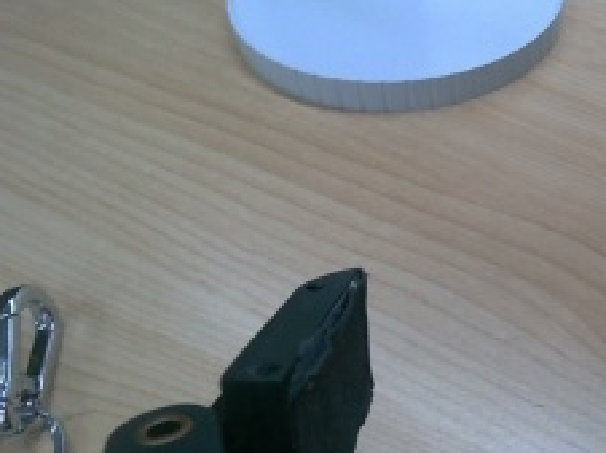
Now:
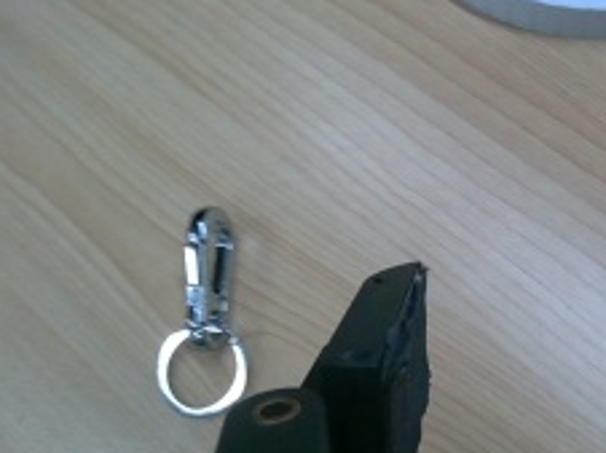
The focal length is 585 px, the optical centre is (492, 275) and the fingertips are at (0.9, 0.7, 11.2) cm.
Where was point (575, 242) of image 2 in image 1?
[420, 273]
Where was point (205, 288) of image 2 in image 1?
[16, 368]
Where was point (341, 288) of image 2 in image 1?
[181, 353]
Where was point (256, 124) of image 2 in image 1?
[90, 218]
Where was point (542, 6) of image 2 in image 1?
[365, 84]
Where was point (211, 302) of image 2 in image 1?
[24, 385]
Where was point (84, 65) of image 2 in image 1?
out of view
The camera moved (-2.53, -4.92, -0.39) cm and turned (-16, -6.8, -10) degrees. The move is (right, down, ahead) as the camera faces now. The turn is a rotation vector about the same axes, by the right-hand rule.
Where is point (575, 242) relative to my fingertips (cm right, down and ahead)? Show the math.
In image 1: (420, 273)
Lens distortion: small
Without the rotation = (420, 273) rotated by (16, 6.8, 10) degrees = (504, 99)
Shift in y = 99 - 242 = -143 px
Pixels from centre = 99 - 275 = -176 px
Depth = (focal length * move down - pixels from centre * move ahead) / shift = (585 * (-4.92) - (-176) * (-0.39)) / (-143) = (-2878.2 - 68.64) / (-143) = -2946.84 / (-143) = 20.6 cm
Right of the camera = (x - centre x) * depth / focal length = (575 - 492) * 20.6 / 585 = 2.9 cm
Down from the camera = (y - centre y) * depth / focal length = (242 - 275) * 20.6 / 585 = -1.2 cm
From the fingertips = (right, down, depth) - fingertips = (2.9, -1.2, 20.6) - (0.9, 0.7, 11.2) = (2.0, -1.9, 9.4) cm
Between the fingers? no
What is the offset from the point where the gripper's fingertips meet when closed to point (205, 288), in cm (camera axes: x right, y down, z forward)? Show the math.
In image 1: (16, 368)
Lens distortion: small
Without the rotation = (16, 368) rotated by (16, 6.8, 10) degrees = (122, 131)
Shift in y = 131 - 288 = -157 px
Pixels from centre = 131 - 275 = -144 px
Depth = (focal length * move down - pixels from centre * move ahead) / shift = (585 * (-4.92) - (-144) * (-0.39)) / (-157) = (-2878.2 - 56.16) / (-157) = -2934.36 / (-157) = 18.7 cm
Right of the camera = (x - centre x) * depth / focal length = (205 - 492) * 18.7 / 585 = -9.2 cm
Down from the camera = (y - centre y) * depth / focal length = (288 - 275) * 18.7 / 585 = 0.4 cm
From the fingertips = (right, down, depth) - fingertips = (-9.2, 0.4, 18.7) - (0.9, 0.7, 11.2) = (-10.1, -0.3, 7.5) cm
Between the fingers? no
